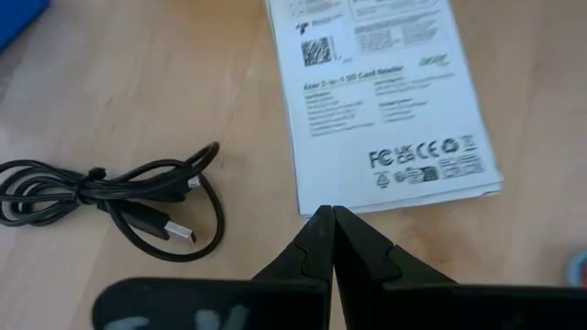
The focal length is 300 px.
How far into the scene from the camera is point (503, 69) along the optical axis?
5.86 inches

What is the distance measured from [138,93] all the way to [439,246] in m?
0.176

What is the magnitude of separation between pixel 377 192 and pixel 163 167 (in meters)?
0.109

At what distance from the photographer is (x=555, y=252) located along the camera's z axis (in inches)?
5.18

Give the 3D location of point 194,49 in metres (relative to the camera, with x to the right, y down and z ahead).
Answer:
(-0.058, -0.068, 0.168)

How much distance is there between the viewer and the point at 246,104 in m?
0.159

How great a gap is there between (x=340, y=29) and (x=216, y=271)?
13.5 cm

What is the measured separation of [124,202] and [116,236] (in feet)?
0.095

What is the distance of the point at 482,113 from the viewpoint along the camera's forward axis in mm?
146

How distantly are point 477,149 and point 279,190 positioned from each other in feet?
0.300

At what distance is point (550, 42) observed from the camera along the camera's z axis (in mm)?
149

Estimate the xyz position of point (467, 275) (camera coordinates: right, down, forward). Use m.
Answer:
(0.078, 0.049, 0.133)

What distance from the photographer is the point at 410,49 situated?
14.0 centimetres

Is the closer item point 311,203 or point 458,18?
point 311,203

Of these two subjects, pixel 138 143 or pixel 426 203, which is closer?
pixel 426 203

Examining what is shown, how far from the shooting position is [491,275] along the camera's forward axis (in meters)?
0.132

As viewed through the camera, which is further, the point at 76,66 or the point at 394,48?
the point at 76,66

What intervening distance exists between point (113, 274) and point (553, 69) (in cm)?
24.4

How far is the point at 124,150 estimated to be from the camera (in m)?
0.161

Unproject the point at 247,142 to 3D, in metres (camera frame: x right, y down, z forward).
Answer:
(-0.025, -0.013, 0.155)

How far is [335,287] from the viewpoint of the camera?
13.6 cm

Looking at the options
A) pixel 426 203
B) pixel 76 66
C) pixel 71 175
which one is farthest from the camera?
pixel 76 66

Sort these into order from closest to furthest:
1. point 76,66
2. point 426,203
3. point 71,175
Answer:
point 426,203, point 71,175, point 76,66
